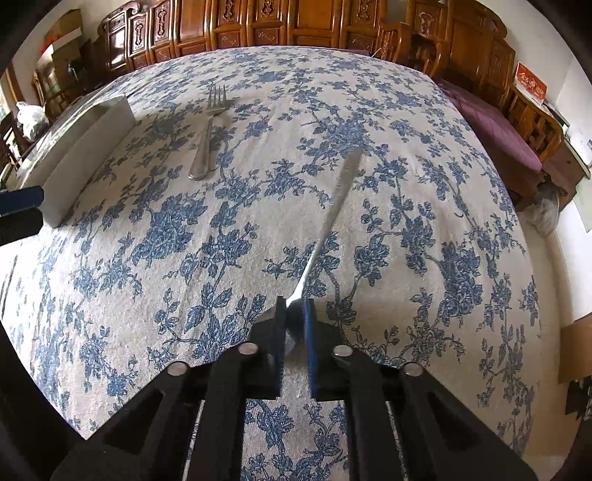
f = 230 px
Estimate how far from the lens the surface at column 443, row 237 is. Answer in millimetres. Its depth is about 156 millimetres.
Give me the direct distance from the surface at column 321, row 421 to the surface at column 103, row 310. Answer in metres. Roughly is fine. Straight line: 0.17 metres.
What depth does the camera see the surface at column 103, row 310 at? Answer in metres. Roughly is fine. I'd say 0.12 metres.
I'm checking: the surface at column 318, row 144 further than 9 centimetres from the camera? Yes.
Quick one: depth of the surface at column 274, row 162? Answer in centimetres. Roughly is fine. The depth is 19 centimetres.
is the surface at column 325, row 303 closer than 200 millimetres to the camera Yes.
